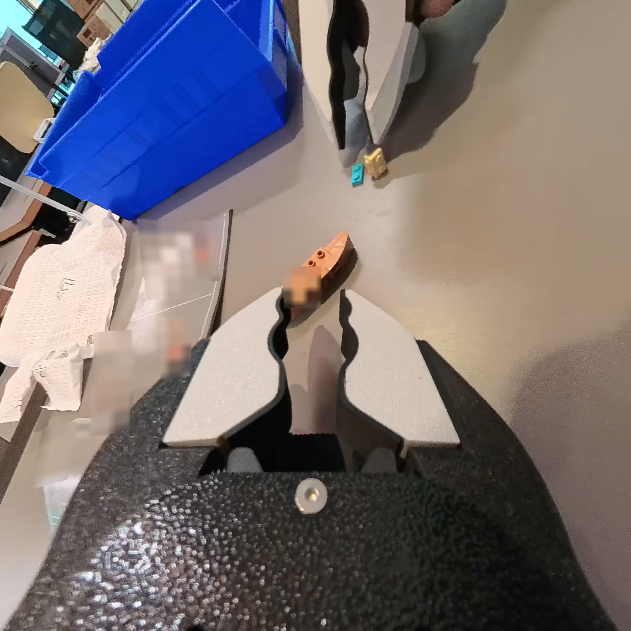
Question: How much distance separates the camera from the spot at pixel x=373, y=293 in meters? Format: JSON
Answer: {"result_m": 0.158}

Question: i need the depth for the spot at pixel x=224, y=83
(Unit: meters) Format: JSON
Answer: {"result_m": 0.226}

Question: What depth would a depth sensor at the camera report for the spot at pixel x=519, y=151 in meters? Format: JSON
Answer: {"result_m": 0.146}

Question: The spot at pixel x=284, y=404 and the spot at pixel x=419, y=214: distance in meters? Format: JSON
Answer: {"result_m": 0.143}

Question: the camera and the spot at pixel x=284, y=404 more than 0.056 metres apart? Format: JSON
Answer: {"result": true}

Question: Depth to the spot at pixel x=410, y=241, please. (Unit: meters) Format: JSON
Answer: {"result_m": 0.159}

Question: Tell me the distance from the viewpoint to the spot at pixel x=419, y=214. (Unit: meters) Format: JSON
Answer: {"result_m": 0.162}

